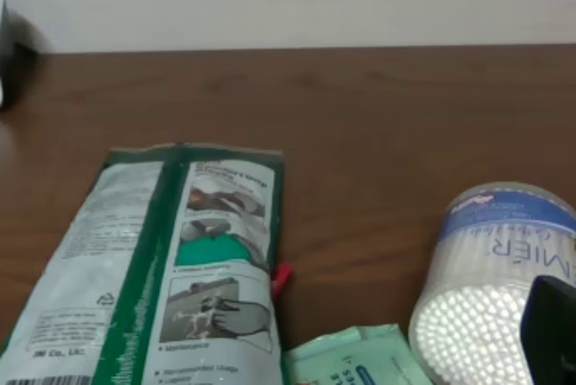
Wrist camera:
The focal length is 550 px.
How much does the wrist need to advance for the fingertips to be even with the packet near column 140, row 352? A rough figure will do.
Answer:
10 centimetres
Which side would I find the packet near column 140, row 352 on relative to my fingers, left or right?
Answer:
left
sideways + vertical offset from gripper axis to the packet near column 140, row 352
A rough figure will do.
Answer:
left 4 centimetres; down 11 centimetres
